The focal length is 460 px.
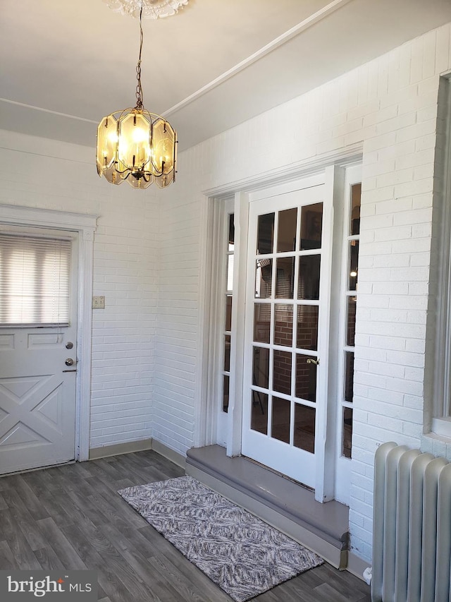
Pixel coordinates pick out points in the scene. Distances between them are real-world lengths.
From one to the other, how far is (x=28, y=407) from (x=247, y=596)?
2.45 m

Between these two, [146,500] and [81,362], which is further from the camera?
[81,362]

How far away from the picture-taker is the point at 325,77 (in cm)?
271

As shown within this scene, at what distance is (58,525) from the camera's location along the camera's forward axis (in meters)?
2.91

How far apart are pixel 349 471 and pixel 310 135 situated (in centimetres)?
208

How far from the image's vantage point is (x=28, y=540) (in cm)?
271

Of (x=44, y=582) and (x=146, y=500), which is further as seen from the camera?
(x=146, y=500)

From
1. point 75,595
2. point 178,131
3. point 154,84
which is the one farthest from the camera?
point 178,131

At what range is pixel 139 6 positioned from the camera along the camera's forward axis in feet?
6.75

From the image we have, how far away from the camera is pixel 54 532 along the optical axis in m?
2.82

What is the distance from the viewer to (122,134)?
1828mm

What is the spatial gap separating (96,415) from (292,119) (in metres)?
2.95

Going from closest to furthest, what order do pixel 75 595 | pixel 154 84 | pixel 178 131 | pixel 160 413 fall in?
pixel 75 595, pixel 154 84, pixel 178 131, pixel 160 413

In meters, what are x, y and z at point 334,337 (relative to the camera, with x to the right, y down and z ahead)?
(0.68, 0.23, 2.88)

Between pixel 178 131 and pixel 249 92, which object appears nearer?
pixel 249 92

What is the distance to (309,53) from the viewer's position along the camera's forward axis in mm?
2426

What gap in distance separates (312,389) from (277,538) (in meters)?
0.92

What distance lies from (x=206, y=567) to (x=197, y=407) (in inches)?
57.5

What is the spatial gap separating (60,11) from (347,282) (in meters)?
2.09

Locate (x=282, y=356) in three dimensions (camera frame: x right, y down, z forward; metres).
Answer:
(0.41, 0.40, 3.29)

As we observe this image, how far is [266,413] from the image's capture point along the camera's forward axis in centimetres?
343

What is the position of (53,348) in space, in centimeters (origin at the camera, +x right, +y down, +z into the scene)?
(-148, 41, 394)

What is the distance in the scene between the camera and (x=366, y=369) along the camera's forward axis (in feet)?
8.06
